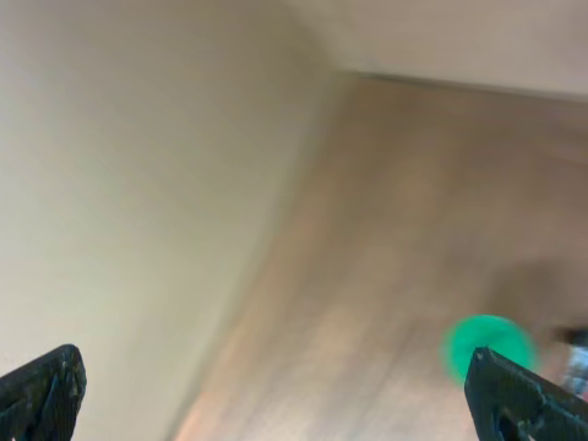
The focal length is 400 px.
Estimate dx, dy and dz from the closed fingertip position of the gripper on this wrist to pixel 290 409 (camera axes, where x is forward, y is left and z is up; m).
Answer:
(0.412, 0.000, -0.207)

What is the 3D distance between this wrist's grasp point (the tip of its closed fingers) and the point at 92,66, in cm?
35.6

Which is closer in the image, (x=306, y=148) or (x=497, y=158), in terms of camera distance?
(x=497, y=158)

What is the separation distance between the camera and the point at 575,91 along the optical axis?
438 millimetres

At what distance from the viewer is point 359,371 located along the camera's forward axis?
0.476 meters

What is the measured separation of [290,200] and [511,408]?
535mm

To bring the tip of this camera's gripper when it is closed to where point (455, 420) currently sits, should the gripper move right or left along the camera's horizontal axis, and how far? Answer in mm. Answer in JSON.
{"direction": "right", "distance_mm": 168}

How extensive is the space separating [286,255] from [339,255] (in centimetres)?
8.6

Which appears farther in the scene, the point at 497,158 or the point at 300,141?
the point at 300,141

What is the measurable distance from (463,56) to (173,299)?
46.3cm

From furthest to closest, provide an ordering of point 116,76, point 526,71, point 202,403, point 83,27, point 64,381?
point 202,403, point 526,71, point 116,76, point 83,27, point 64,381

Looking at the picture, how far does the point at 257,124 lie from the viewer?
518 millimetres

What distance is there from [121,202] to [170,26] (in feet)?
0.614

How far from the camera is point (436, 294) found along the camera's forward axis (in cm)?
45.7

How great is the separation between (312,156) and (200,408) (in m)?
0.413

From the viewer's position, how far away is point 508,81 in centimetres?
47.5

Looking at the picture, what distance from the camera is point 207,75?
440 mm

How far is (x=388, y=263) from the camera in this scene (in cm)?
49.8

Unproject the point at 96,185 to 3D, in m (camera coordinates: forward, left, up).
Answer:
(0.387, 0.198, 0.035)

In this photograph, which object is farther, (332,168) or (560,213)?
(332,168)

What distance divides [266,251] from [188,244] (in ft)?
0.461

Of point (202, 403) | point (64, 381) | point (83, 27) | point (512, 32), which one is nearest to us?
point (64, 381)

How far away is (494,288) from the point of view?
0.430 meters

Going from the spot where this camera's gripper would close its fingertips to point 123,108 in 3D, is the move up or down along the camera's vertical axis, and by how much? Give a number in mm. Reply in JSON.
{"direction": "up", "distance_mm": 145}

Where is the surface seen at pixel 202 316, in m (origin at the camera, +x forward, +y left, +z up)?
(0.561, 0.131, -0.137)

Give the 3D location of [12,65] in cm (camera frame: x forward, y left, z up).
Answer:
(30.6, 22.6, 12.5)

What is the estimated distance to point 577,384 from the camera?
35.7cm
